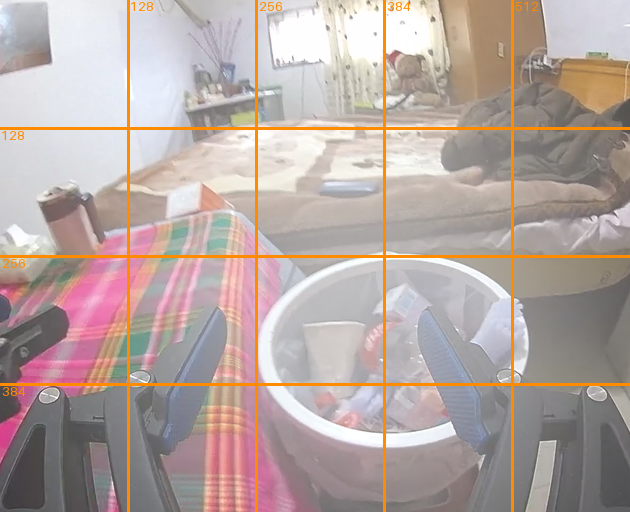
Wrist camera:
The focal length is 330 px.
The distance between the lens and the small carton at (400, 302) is 32.9 cm.
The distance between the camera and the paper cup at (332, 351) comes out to 32.2 cm.
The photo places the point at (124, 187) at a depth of 94.3 cm.
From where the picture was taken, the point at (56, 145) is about 122.8 cm away.
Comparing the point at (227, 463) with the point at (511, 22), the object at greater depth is the point at (511, 22).
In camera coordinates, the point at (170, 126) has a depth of 219.5 cm.
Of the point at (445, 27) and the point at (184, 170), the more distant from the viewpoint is the point at (445, 27).
